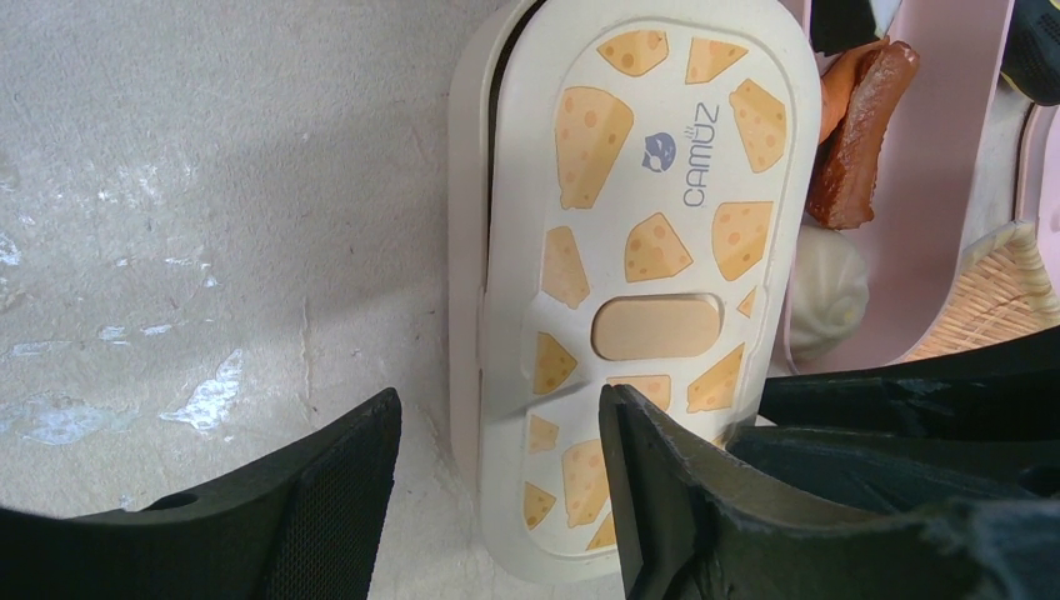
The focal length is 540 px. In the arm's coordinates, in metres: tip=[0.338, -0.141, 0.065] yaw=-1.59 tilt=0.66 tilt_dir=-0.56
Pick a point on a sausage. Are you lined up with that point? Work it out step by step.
Sausage: at (848, 155)
Going straight down, the gripper lands at: (509, 392)
Offset right in the image ≈ 0.146 m
Offset up in the image ≈ 0.063 m
Image right, in the arm's axes = (cos(yaw), sin(yaw)) = (cos(-1.59), sin(-1.59)) = (-0.019, -1.000)
Image up, in the arm's axes = (-sin(yaw), cos(yaw)) = (1.000, -0.019)
Move = offset right · image right + offset up · image up = 0.146 · (-0.019, -1.000) + 0.063 · (1.000, -0.019) = (0.060, -0.147) m
Goal = tip + move = (0.338, -0.141) + (0.060, -0.147) = (0.398, -0.288) m
Length of the move = √(0.060² + (-0.147)²) = 0.159 m
Lined up (within 0.02 m)? 0.159 ≥ 0.02, so no
